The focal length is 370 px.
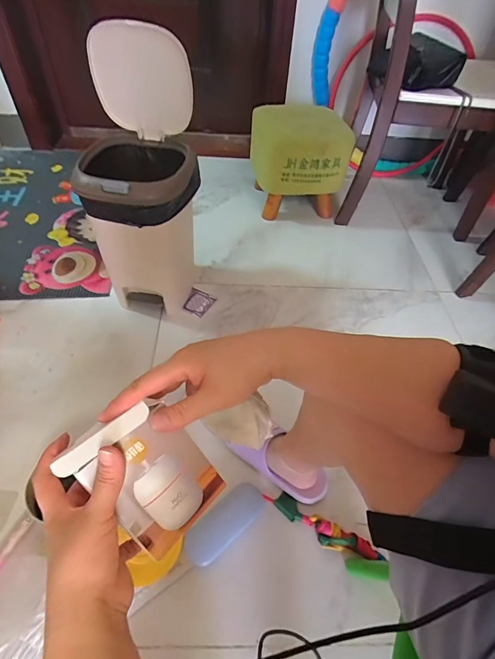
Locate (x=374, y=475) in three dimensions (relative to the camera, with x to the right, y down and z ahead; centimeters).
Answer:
(12.1, 13.9, 35.1)

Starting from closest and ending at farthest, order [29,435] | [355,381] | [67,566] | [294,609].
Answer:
[67,566], [355,381], [294,609], [29,435]

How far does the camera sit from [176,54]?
2.327 ft

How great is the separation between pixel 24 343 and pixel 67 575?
2.674 feet

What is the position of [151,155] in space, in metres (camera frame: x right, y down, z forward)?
(-0.232, -0.418, 0.886)

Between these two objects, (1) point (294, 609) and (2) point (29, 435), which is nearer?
(1) point (294, 609)

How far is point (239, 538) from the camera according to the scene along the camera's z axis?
2.099ft

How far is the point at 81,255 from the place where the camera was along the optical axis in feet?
3.716

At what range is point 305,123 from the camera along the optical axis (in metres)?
1.162

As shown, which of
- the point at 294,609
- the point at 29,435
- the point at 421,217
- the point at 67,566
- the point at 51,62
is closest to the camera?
the point at 67,566

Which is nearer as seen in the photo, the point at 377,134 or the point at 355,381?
the point at 355,381

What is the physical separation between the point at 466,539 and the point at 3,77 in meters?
1.893

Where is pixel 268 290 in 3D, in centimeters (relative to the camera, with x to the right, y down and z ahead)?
(6.2, -11.3, 106.8)

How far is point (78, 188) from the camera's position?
71.3 cm

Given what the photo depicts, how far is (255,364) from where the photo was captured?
0.282 m

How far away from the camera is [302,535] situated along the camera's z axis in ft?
2.160

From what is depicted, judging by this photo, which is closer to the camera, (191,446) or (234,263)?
(191,446)

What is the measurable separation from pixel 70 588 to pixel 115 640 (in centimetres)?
4.0

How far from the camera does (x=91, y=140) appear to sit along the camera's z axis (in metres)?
1.702

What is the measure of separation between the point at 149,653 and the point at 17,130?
180.1 centimetres

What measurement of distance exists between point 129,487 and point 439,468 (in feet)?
0.826

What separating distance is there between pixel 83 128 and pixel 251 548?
5.965 ft

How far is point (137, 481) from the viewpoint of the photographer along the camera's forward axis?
0.277 meters
